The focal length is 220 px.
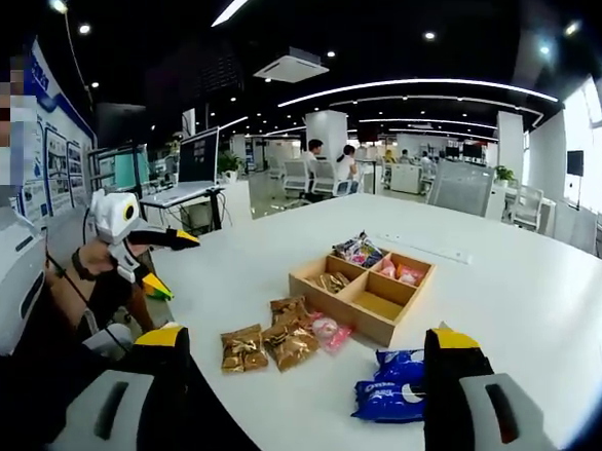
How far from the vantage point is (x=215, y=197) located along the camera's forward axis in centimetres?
99.4

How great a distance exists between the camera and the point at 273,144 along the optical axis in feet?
18.23

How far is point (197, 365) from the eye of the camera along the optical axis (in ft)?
0.74

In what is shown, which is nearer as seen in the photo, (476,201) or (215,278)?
(215,278)

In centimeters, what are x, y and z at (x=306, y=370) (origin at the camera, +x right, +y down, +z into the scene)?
(0.6, 18.2, 22.8)

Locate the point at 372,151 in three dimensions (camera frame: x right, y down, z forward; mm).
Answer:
(1385, -1459, 3908)

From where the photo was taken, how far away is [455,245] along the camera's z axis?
21.18 inches

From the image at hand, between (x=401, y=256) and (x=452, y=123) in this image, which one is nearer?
(x=401, y=256)

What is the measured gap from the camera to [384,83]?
3.36 m

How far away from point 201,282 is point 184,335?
15.16 inches

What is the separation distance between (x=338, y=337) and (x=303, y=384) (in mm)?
83

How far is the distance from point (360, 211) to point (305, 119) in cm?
522.1

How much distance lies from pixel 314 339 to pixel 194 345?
181 mm

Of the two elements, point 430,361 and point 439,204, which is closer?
point 430,361

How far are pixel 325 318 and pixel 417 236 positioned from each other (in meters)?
0.47

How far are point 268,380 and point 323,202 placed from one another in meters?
0.94

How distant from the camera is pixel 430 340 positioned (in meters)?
0.08

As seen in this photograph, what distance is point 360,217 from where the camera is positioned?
32.72 inches

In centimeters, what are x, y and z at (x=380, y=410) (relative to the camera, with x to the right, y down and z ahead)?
(7.5, 17.6, 13.9)

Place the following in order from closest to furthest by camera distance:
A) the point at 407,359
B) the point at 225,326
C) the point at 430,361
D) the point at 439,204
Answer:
the point at 430,361 → the point at 407,359 → the point at 225,326 → the point at 439,204

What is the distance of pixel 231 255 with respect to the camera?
55.3cm

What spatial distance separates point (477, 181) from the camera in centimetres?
99.5

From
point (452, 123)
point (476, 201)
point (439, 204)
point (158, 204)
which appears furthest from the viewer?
point (452, 123)
